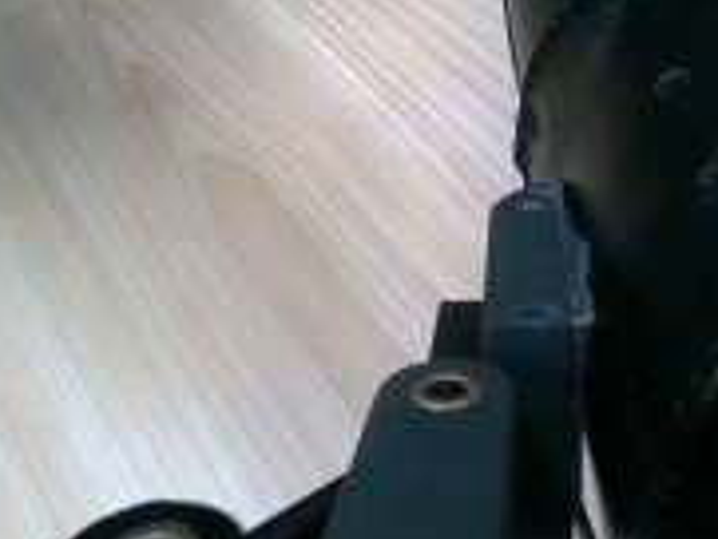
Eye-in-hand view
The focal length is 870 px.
Need depth of the surface at (180,493) from the camera. Measure in mm. Number only.
Answer:
258
Compare the depth of the surface at (271,53) and the surface at (624,370). Which is farther?
Answer:
surface at (271,53)
Checking: how far is the surface at (283,489) from my camera right now in mm? Number only.
Answer:
240
Going by depth from the camera, is the surface at (402,239) the nearer one relative to the surface at (13,497)?
Answer:
yes
Based on this photo, what's the distance between the surface at (271,53) and the surface at (529,259) in mm? Number only.
Answer:
227
Depth reading at the surface at (529,259) in mm? Number only.
Answer:
86
